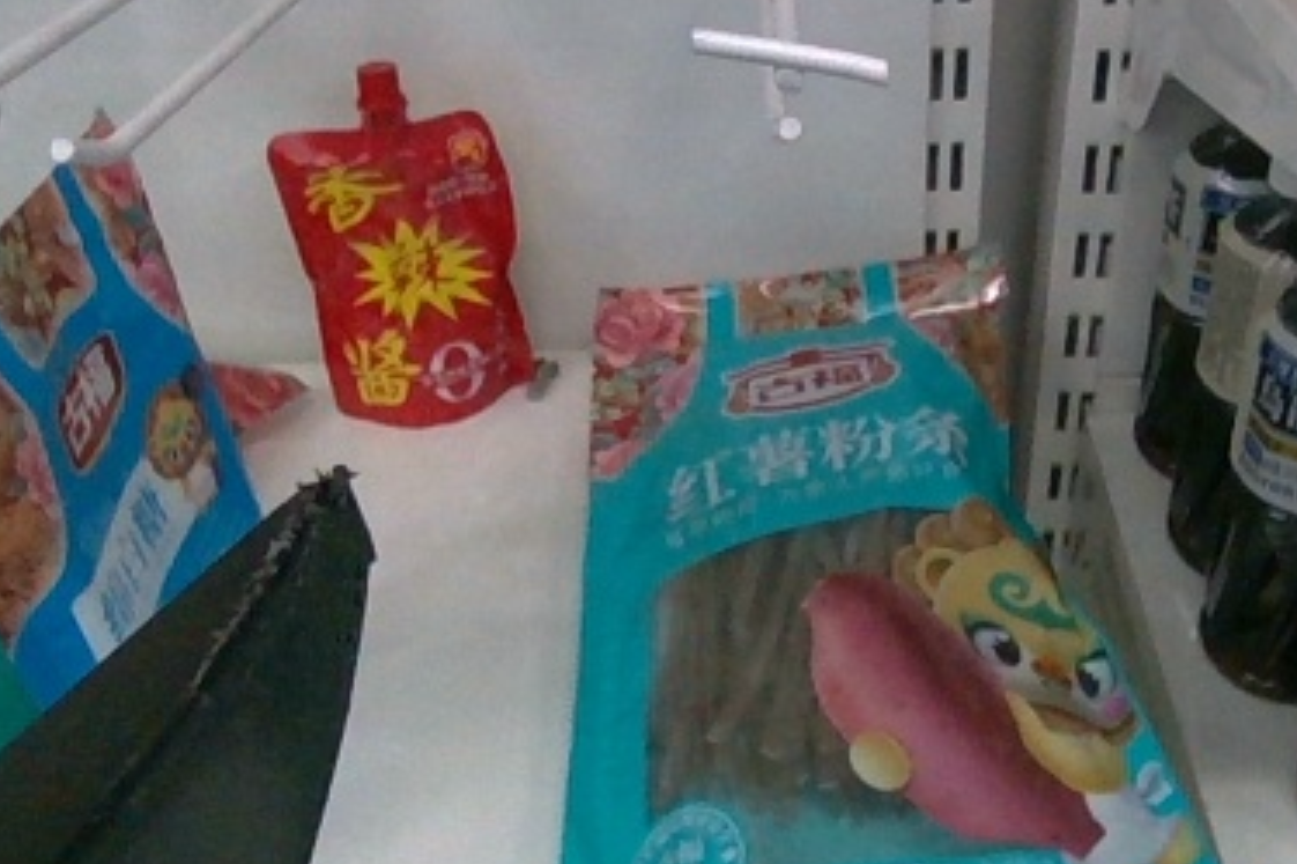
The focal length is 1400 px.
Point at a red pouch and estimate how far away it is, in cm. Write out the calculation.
Location: (400, 206)
Edges: (306, 271), (510, 214)
Apparent size = √((510 - 306)² + (271 - 214)²) = 212 px
Real size ≈ 9.2 cm
Distance from the camera = focal length · real size / apparent size = 1400 · 9.2 / 212 = 60.8 cm
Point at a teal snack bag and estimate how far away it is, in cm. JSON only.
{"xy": [879, 789], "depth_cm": 42.0}
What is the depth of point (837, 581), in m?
0.487
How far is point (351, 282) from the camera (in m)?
0.615
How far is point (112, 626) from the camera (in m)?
0.390
